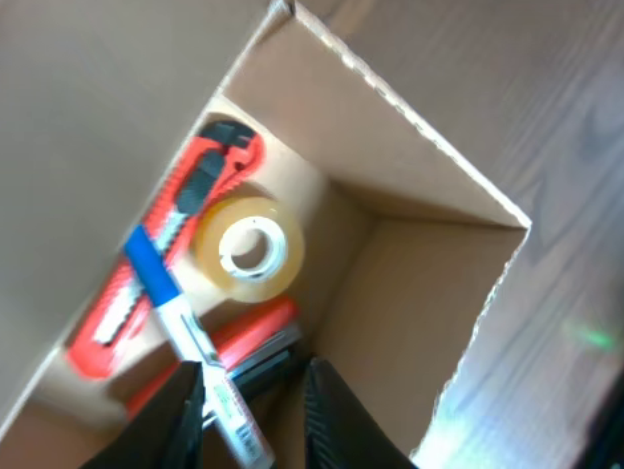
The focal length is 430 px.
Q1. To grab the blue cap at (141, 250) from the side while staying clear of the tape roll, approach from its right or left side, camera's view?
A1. Left.

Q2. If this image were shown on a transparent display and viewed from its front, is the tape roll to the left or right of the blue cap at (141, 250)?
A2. Right.

